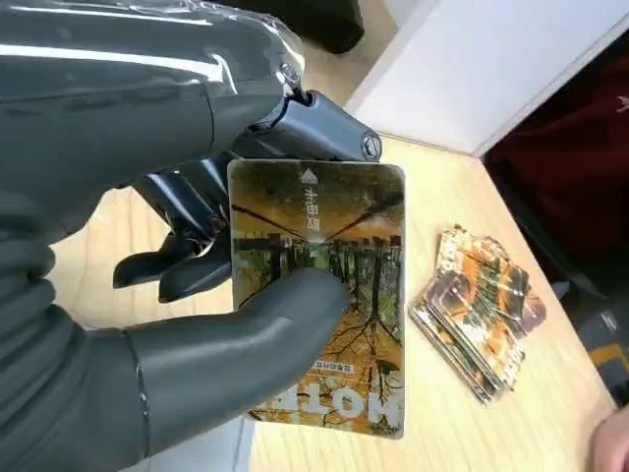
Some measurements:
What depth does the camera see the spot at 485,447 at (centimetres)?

~27.0 cm.

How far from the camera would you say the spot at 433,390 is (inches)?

~10.8 in.

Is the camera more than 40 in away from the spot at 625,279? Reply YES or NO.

NO.

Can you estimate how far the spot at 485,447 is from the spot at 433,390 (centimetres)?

~5.0 cm.

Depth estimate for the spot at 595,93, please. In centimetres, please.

~56.0 cm.

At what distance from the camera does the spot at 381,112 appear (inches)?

~15.2 in.

